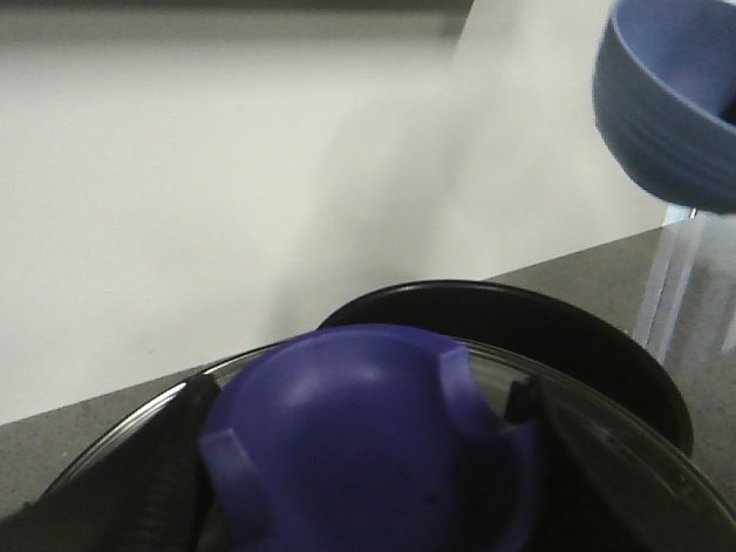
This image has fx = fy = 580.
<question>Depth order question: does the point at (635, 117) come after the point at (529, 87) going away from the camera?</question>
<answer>No</answer>
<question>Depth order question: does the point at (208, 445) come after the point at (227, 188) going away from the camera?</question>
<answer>No</answer>
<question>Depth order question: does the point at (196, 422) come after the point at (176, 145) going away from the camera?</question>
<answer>No</answer>
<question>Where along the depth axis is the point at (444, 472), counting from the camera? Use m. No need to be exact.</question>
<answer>0.10 m or so.</answer>
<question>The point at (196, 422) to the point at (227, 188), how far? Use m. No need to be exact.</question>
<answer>approx 0.37 m</answer>
